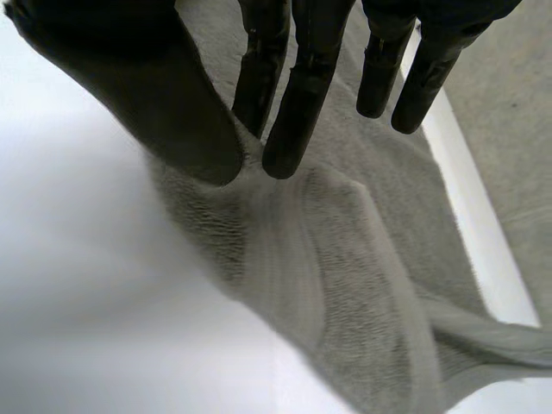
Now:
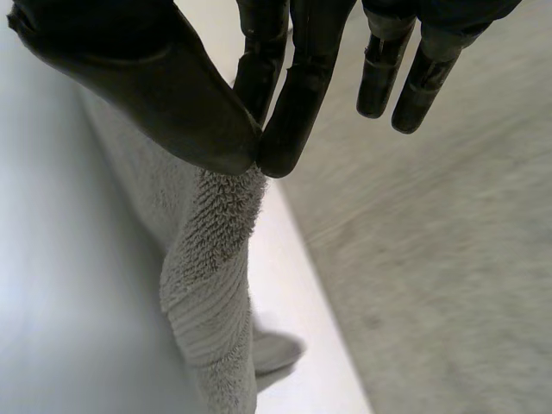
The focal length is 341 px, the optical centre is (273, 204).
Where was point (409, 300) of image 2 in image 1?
out of view
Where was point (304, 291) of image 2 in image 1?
[506, 279]
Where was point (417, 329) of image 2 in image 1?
out of view
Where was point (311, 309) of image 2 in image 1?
[516, 302]
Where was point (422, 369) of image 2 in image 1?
out of view
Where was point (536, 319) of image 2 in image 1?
out of view
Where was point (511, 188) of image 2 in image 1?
out of view
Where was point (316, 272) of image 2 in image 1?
[516, 259]
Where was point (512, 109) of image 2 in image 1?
out of view
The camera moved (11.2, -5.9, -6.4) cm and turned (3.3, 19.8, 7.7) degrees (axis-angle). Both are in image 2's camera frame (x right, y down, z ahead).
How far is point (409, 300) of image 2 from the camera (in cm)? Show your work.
Match in image 1: out of view, so can't triangulate
Estimated depth ≈ 61.2 cm
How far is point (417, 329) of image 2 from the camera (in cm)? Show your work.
Match in image 1: out of view, so can't triangulate
Estimated depth ≈ 59.3 cm
